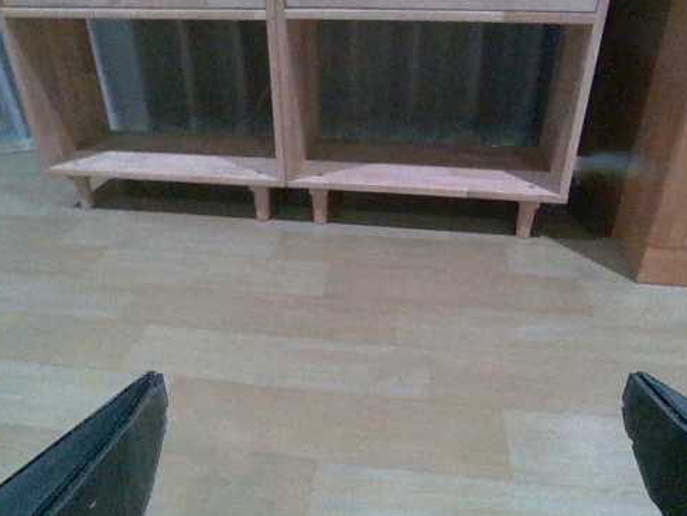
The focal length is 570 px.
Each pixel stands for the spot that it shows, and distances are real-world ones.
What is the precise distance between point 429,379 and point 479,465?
16.4 cm

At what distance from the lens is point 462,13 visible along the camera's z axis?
40.70 inches

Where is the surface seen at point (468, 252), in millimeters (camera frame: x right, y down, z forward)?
(255, -11, 1146)

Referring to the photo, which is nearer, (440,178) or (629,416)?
(629,416)

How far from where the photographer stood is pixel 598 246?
117.2 cm

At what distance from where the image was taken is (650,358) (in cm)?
88.9

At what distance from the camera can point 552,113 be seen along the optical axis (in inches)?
48.61

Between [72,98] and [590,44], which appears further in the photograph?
[72,98]

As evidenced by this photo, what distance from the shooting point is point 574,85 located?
112.5cm

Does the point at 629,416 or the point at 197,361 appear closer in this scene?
the point at 629,416

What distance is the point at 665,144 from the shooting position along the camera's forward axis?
1.003 metres

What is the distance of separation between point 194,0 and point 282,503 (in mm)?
941

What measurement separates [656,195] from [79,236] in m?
1.152

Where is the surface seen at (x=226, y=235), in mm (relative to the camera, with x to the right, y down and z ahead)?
(-249, -48, 1206)

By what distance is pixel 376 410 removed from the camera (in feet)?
2.631

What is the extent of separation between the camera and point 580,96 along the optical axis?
3.570 feet

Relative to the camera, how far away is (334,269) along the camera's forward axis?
1096 mm

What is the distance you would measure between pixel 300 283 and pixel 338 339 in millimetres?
170

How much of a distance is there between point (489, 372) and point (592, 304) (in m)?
0.279

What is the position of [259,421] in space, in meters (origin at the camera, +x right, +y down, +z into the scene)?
(-0.117, 0.229, 0.783)

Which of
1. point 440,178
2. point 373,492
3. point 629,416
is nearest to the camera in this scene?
point 629,416

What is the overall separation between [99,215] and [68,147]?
22.3 centimetres

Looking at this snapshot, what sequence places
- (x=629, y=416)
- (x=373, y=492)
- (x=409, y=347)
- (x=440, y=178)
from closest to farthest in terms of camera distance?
(x=629, y=416)
(x=373, y=492)
(x=409, y=347)
(x=440, y=178)
